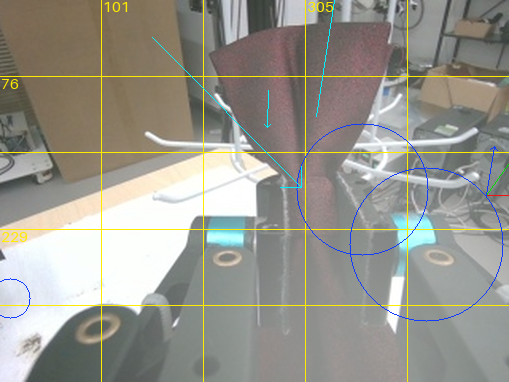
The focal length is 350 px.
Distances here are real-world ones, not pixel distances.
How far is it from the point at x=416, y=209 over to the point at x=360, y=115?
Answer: 5 ft
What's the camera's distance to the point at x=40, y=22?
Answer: 5 ft
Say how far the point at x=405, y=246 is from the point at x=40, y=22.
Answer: 6 ft
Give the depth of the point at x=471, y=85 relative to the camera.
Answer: 7 ft
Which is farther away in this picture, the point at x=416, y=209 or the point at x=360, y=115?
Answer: The point at x=416, y=209
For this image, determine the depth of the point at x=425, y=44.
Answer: 10 ft
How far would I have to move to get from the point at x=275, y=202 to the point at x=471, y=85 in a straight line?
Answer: 8 ft
